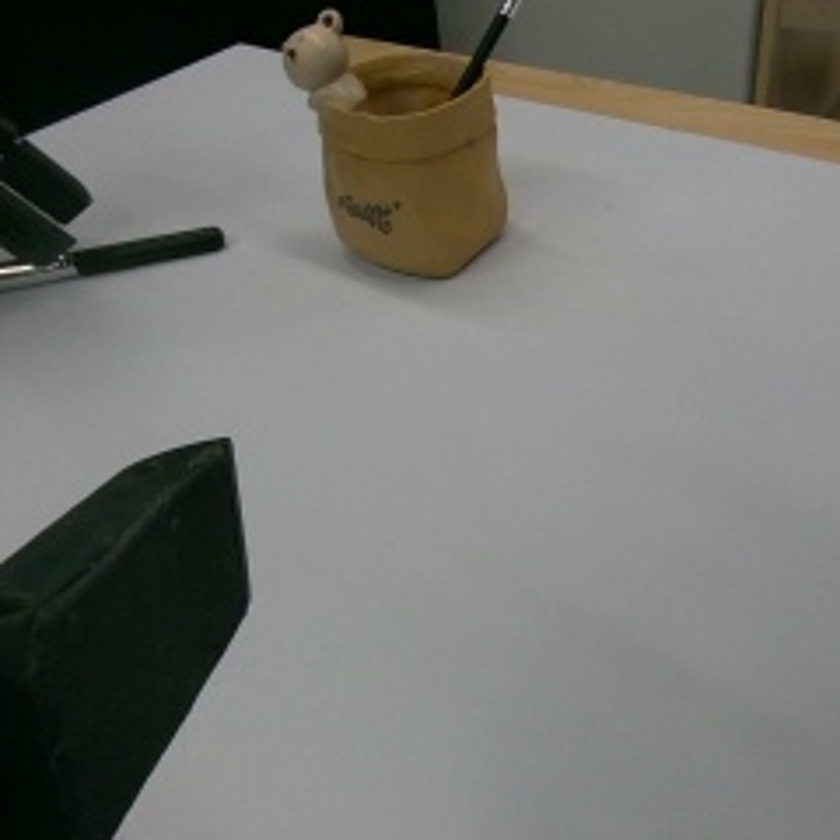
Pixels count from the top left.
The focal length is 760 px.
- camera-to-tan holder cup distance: 31.9 centimeters
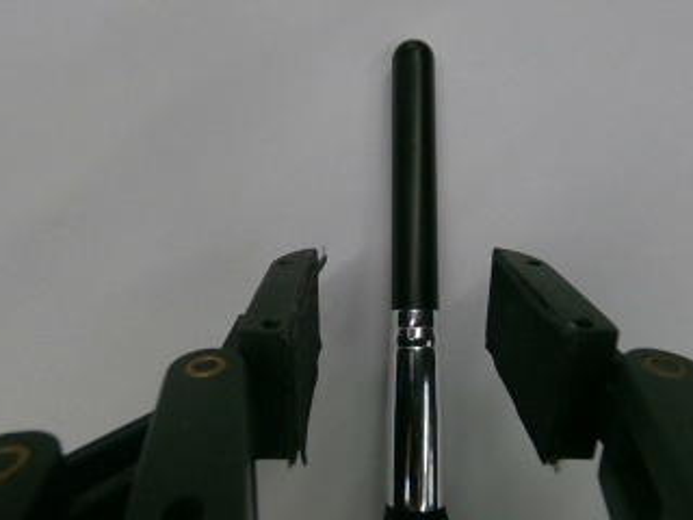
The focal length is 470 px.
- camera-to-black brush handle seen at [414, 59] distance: 11.4 centimeters
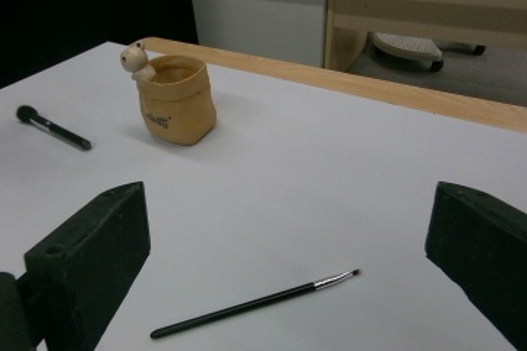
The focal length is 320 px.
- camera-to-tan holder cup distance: 32.8 centimeters
